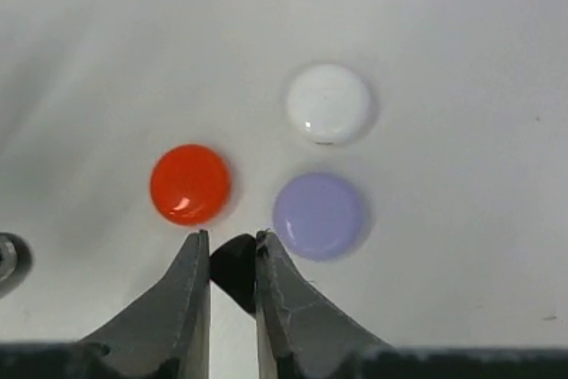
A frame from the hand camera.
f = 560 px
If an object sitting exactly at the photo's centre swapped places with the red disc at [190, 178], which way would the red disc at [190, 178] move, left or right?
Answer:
right
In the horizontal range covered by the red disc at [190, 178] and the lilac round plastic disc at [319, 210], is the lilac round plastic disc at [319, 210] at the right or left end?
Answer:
right
